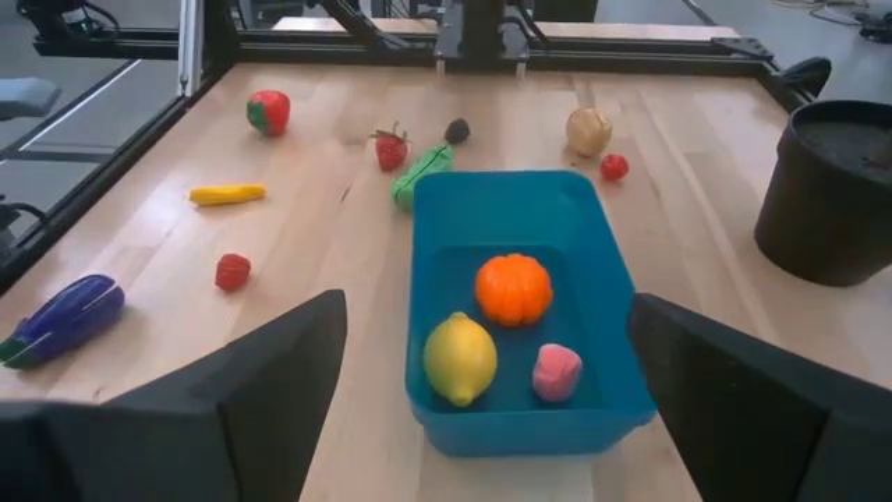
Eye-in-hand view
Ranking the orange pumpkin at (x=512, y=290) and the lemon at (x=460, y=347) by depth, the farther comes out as the orange pumpkin.
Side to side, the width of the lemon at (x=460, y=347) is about 4.3 cm.
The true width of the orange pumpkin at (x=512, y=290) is 5.0 cm.
